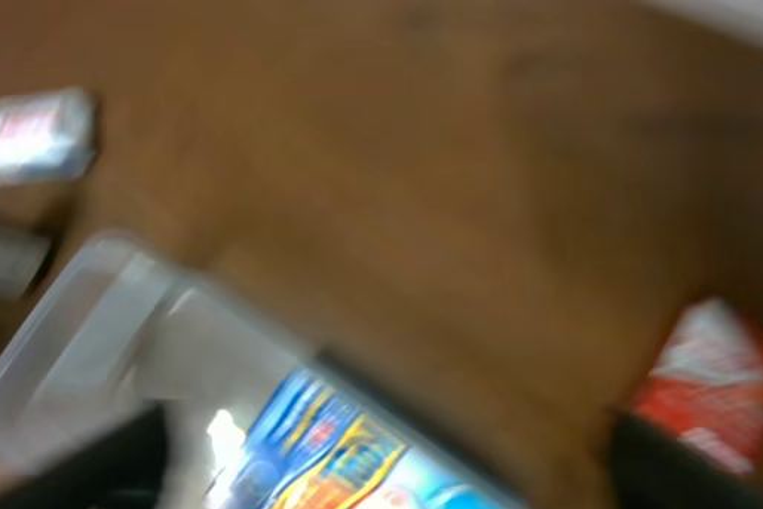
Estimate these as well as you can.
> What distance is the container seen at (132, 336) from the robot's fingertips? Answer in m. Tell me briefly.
It measures 0.312 m.
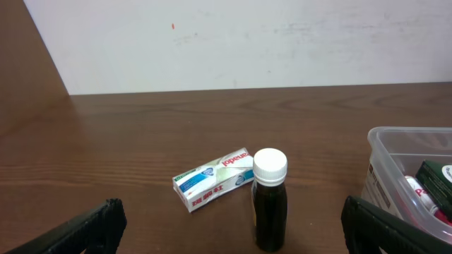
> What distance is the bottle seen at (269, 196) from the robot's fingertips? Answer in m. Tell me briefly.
It measures 0.114 m.
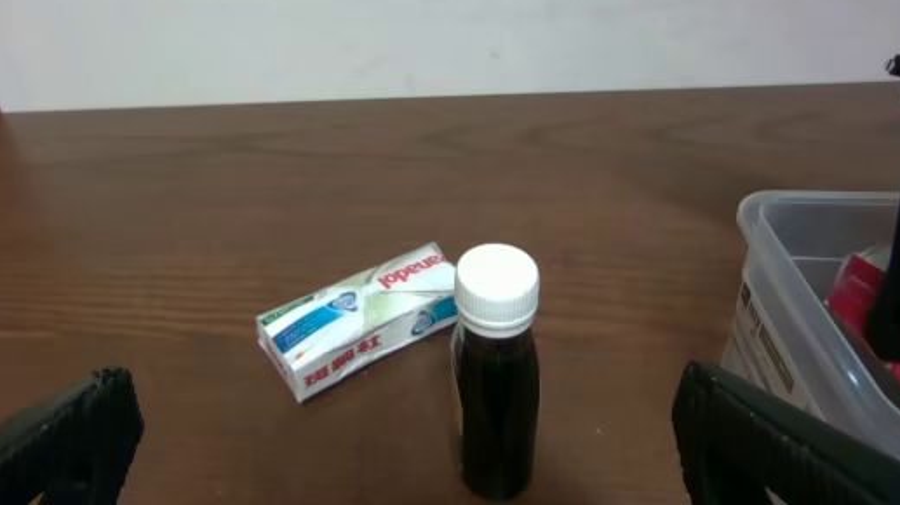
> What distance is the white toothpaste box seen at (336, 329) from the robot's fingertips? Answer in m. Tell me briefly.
It measures 0.198 m.
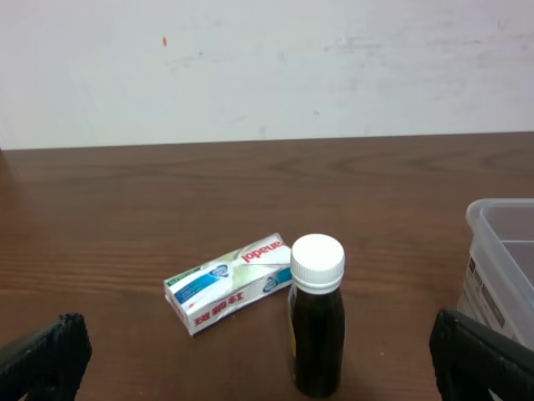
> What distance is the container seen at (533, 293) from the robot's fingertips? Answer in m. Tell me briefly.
It measures 0.163 m.
